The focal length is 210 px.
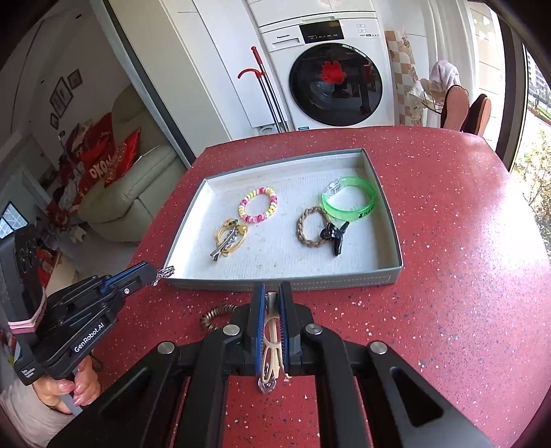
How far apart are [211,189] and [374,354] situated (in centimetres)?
38.5

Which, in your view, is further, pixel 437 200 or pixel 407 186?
pixel 407 186

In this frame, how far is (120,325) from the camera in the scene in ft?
0.907

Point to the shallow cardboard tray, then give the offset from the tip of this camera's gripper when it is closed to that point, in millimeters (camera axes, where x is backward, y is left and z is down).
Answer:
[392, 276], offset (-50, -118, 3)

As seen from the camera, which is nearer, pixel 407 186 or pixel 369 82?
pixel 407 186

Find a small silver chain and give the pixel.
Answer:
(164,272)

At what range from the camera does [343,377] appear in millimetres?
47

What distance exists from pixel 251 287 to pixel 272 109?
0.928m

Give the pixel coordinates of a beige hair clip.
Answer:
(270, 348)

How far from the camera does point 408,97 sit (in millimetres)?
632

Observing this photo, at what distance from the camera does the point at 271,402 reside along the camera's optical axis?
0.522 ft

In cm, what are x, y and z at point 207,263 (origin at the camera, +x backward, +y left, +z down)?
(-29.1, 8.9, 4.0)

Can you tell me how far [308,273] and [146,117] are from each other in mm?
1511

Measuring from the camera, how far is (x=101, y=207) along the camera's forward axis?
3.359 feet

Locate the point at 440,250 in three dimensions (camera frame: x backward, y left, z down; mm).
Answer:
(-190, -202, 18)

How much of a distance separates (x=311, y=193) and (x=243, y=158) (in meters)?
0.217

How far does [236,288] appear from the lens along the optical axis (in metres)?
0.238

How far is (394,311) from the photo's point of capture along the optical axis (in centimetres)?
17.6

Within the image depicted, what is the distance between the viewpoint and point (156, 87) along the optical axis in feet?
2.425

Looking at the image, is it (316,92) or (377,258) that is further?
(316,92)
